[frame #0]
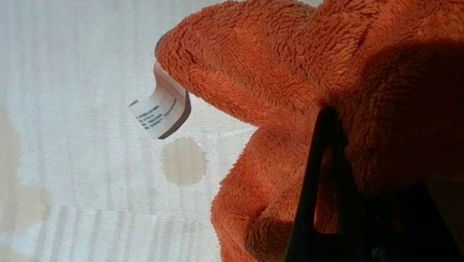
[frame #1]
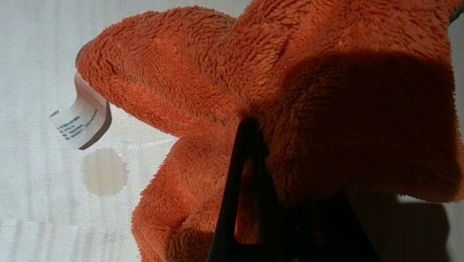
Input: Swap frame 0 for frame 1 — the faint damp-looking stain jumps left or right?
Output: left
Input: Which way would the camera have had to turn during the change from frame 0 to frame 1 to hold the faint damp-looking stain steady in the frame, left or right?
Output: left
